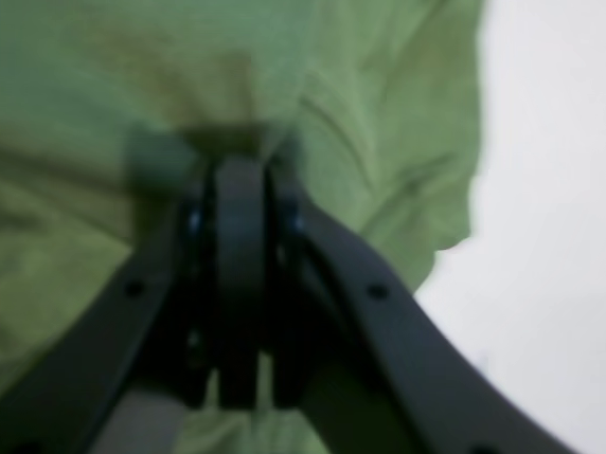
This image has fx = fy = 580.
Operator: How much distance separates the camera from point (558, 350)? No need to be exact. Write numbers in words.
Robot: Two hundred seventeen millimetres
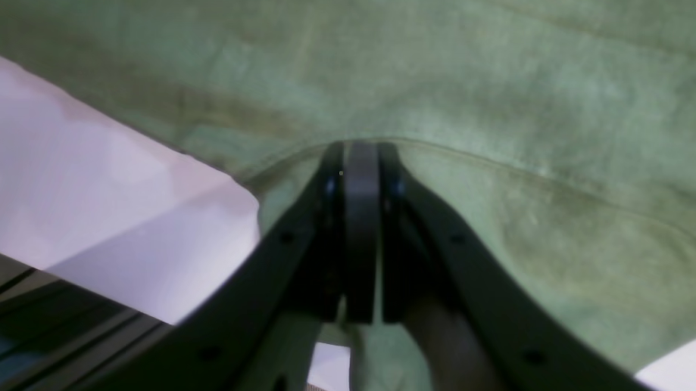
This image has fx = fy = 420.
Operator: How much distance separates the camera from the shirt at (488, 71)? No need to be exact. Write numbers in words.
Robot: One hundred sixty-two millimetres
